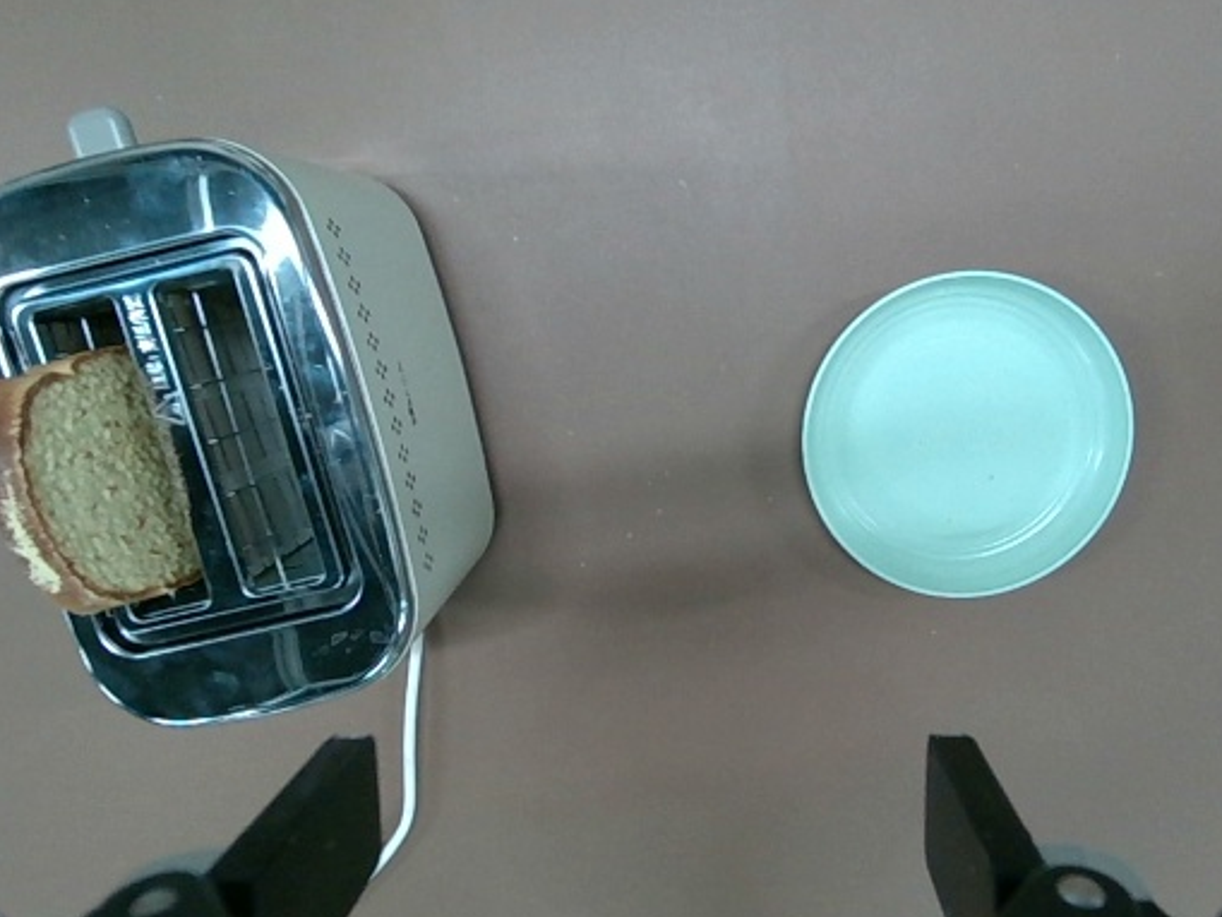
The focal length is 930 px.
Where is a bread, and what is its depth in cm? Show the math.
Location: (73, 452)
Edge pixels: (44, 365), (123, 604)
Apparent size = sqrt((123 - 44)**2 + (604 - 365)**2) = 252 px
True size ~ 10.1 cm
Depth = focal length * true size / apparent size = 930 * 10.1 / 252 = 37.3 cm
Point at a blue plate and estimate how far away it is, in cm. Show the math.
Location: (971, 404)
Edge pixels: (803, 434), (1131, 434)
Apparent size = 1131 - 803 = 328 px
True size ~ 19.8 cm
Depth = focal length * true size / apparent size = 930 * 19.8 / 328 = 56.1 cm
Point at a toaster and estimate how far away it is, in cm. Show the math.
Location: (270, 296)
Edge pixels: (148, 145), (331, 694)
Apparent size = sqrt((331 - 148)**2 + (694 - 145)**2) = 579 px
True size ~ 24.3 cm
Depth = focal length * true size / apparent size = 930 * 24.3 / 579 = 39.0 cm
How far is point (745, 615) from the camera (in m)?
0.60
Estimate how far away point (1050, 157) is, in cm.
55.0
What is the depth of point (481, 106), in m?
0.55
